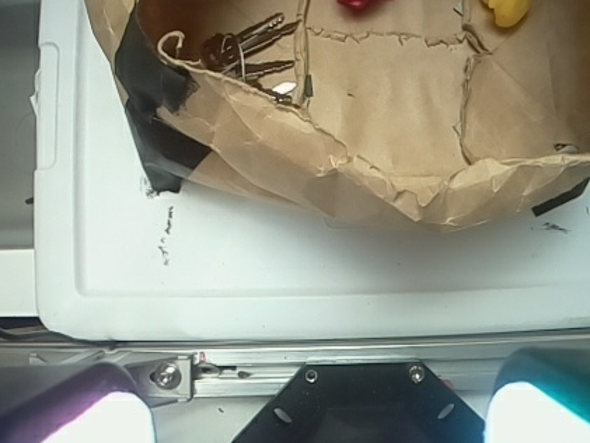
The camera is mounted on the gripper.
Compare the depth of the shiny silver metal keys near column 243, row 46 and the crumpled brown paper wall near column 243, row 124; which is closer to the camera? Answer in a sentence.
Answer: The crumpled brown paper wall sits closer.
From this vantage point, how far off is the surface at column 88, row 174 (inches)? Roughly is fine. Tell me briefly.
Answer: Maybe 12 inches.
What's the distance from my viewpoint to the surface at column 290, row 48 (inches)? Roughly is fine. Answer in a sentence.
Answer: It's about 11 inches away.
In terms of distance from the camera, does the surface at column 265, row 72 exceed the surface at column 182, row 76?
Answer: Yes
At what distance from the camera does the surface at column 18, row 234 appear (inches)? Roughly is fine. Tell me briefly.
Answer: Close to 12 inches.
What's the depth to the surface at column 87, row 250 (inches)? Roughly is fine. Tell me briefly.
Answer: Somewhere near 11 inches.
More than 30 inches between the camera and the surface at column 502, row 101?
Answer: No
